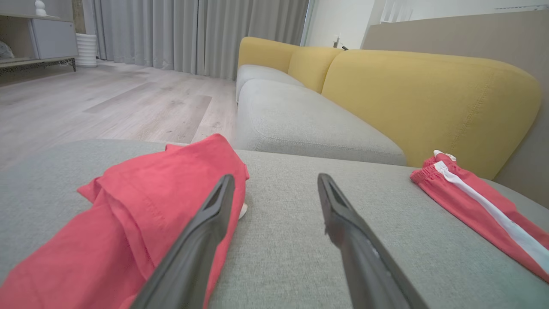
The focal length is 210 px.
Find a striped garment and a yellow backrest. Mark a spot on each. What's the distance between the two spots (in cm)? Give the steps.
Striped garment: at (471, 201), depth ≈ 29.5 cm
Yellow backrest: at (429, 107), depth ≈ 70.9 cm
Offset in the image plane ≈ 35.2 cm
Depth offset = 70.9 − 29.5 = 41.4 cm
Total distance = √(offset in the image plane² + depth offset²) = √(35.2² + 41.4²) = 54.3 cm
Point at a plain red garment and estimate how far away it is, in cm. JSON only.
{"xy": [141, 201], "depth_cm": 14.8}
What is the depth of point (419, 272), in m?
0.205
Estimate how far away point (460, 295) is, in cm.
19.1
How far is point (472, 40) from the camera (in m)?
0.861
